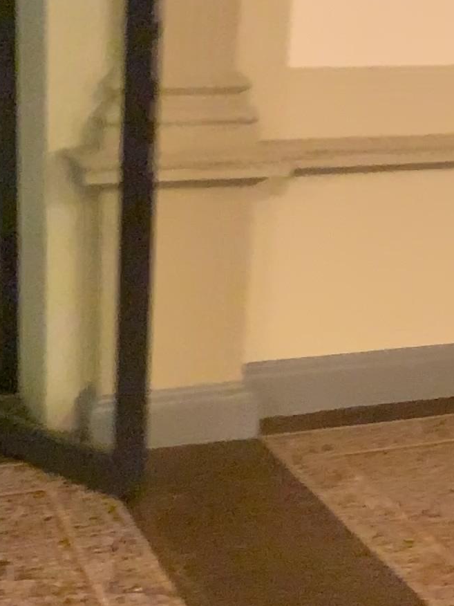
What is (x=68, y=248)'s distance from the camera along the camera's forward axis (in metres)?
3.12

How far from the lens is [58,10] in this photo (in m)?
2.98

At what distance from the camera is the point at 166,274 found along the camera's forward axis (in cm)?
324

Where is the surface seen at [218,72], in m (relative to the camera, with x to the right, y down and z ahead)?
(-0.02, -0.67, 3.21)

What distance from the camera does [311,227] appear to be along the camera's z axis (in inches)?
140

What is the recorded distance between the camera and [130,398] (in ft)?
9.54

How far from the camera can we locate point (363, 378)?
3753 millimetres

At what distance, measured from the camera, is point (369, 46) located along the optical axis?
3.43 metres

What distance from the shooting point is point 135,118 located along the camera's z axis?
270 cm

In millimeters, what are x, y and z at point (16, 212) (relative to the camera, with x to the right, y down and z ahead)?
(-622, -269, 3238)

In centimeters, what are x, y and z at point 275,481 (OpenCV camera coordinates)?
(14, 51, 318)

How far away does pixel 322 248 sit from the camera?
3.58 m
